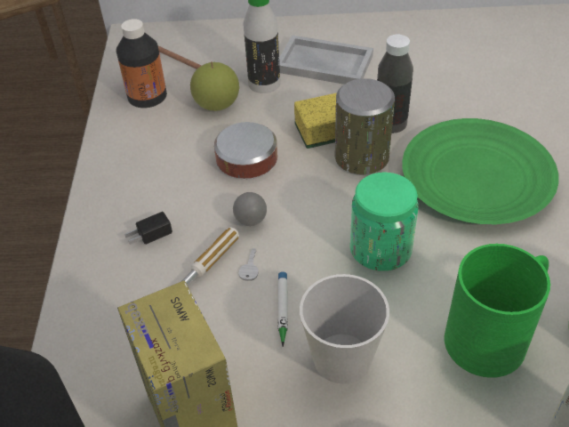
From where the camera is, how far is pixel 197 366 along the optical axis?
2.008 feet

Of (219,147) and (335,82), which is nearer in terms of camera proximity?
(219,147)

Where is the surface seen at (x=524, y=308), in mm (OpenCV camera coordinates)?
(255, 101, 780)

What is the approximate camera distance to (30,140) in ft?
7.99

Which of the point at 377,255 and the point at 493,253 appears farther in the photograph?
the point at 377,255

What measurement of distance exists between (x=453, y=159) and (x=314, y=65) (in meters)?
0.29

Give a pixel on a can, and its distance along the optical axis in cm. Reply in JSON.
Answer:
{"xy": [245, 150], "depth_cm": 97.5}

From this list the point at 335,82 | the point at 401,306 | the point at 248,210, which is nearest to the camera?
the point at 401,306

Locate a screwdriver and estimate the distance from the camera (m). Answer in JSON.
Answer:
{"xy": [212, 254], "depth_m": 0.877}

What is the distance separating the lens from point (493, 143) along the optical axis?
1.01m

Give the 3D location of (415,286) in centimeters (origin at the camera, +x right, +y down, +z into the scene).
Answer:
(15.3, 8.5, 85.6)

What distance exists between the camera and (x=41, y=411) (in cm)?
49.5

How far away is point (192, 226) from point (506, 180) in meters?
0.41

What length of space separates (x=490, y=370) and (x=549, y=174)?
31.2 cm

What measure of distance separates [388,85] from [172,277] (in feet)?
1.26

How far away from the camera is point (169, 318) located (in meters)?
0.65

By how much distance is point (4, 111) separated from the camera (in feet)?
8.35

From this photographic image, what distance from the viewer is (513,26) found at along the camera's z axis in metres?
1.21

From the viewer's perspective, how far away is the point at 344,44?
3.836ft
